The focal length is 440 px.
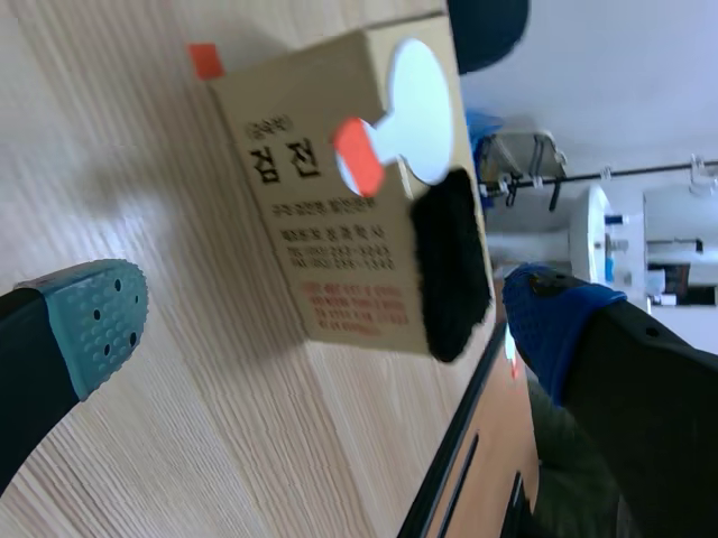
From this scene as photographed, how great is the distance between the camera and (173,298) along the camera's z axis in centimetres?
23.4

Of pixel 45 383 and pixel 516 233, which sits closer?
pixel 45 383

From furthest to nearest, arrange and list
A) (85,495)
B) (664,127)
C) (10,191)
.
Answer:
(664,127)
(85,495)
(10,191)

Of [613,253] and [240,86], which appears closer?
[240,86]

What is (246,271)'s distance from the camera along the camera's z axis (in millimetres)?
274

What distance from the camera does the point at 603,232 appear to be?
2.146 m

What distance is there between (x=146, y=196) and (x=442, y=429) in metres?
0.420

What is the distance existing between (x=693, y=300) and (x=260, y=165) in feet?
8.316

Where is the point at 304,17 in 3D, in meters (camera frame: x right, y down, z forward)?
(-0.045, -0.181, 0.316)

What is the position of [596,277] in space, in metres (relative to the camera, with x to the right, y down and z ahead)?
(1.094, 0.054, 2.071)

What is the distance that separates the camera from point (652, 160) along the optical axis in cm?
217.3

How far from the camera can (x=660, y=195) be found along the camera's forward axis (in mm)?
2214

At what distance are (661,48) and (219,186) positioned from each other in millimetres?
1783

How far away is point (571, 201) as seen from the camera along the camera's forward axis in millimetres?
2286

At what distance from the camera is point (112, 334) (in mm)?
96

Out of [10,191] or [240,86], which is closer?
[10,191]

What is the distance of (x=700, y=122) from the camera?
1.872 m

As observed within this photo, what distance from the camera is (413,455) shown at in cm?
44.9

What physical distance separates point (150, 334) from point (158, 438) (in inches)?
2.17

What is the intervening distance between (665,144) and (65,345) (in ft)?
8.431

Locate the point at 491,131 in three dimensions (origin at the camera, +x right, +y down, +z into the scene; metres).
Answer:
(0.570, -0.609, 1.978)

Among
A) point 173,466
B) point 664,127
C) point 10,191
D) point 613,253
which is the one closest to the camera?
point 10,191

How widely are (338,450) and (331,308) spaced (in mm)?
138
